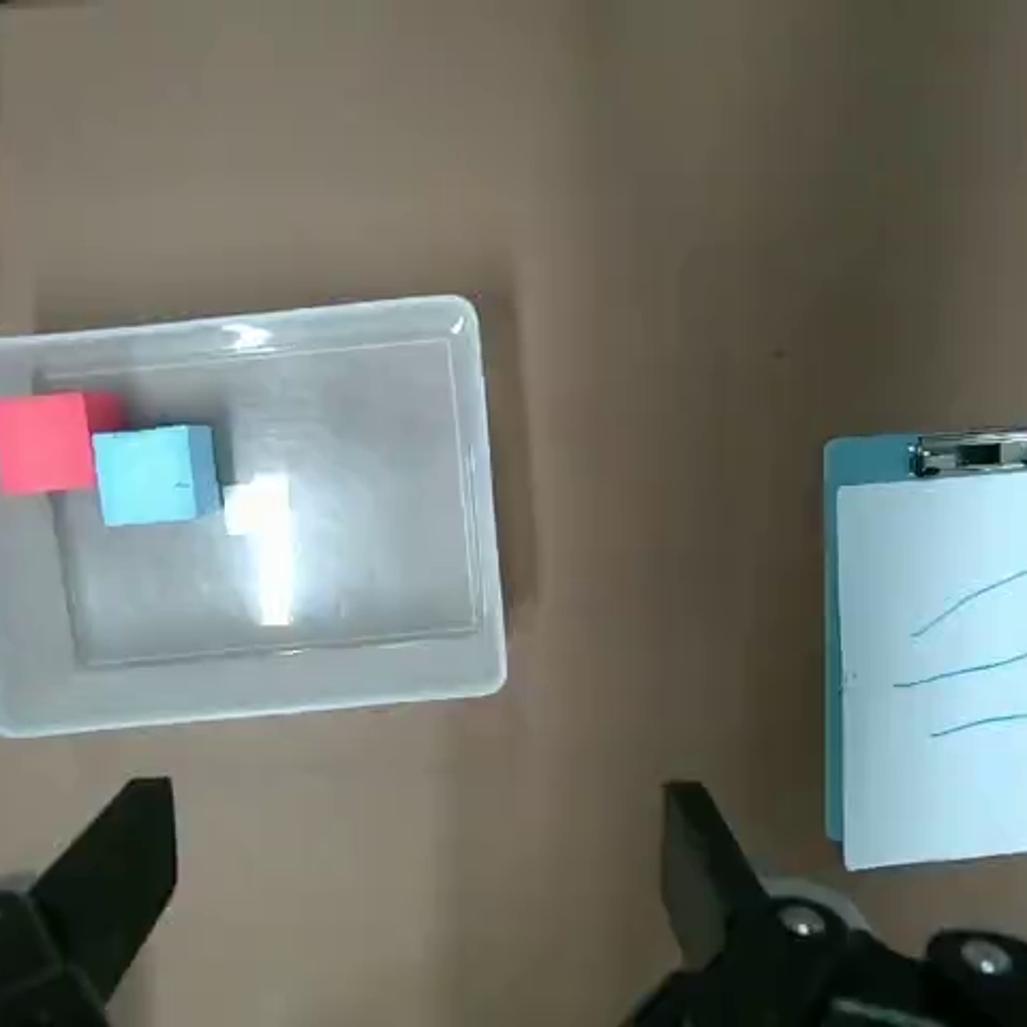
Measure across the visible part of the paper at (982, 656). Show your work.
Physical size ≈ 29.3 cm
Endpoints: (979, 478), (987, 855)
Apparent size = √((987 − 979)² + (855 − 478)²) = 377 px
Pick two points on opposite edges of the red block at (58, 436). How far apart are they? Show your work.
Physical size ≈ 6.2 cm
Endpoints: (54, 393), (63, 491)
Apparent size = √((63 − 54)² + (491 − 393)²) = 98 px
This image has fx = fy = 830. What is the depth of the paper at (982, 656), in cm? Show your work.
Depth = focal length × physical size ÷ apparent size = 830 × 29.3 ÷ 377 = 64.5 cm
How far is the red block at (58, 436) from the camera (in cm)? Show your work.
Depth = focal length × physical size ÷ apparent size = 830 × 6.2 ÷ 98 = 52.5 cm
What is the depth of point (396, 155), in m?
0.565
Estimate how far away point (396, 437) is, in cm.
58.8
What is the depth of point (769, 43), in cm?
56.0
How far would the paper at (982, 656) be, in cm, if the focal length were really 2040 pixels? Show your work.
Depth = focal length × physical size ÷ apparent size = 2040 × 29.3 ÷ 377 = 158.5 cm
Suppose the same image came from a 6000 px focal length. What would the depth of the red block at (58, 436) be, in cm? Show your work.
Depth = focal length × physical size ÷ apparent size = 6000 × 6.2 ÷ 98 = 379.6 cm
